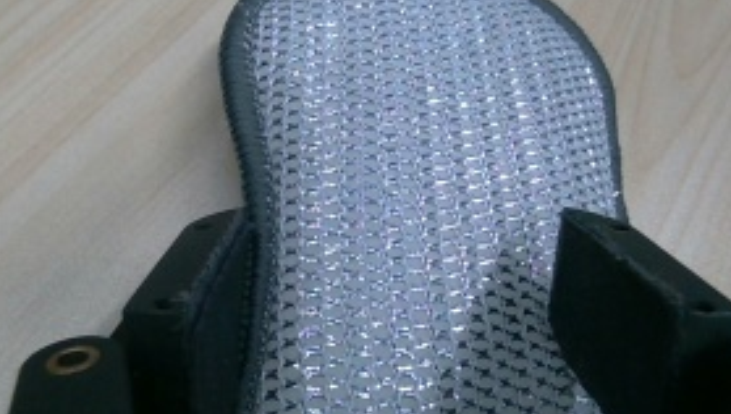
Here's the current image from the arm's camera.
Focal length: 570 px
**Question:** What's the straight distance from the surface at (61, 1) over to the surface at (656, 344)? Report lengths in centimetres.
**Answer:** 15.5 centimetres

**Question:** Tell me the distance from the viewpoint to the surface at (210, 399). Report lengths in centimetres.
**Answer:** 7.2 centimetres

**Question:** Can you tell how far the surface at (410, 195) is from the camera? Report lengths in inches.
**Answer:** 4.7 inches

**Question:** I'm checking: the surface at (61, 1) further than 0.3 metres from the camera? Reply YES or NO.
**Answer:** NO

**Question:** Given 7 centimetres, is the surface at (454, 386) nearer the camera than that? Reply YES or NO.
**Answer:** NO

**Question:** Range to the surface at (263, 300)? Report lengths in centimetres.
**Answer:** 9.1 centimetres

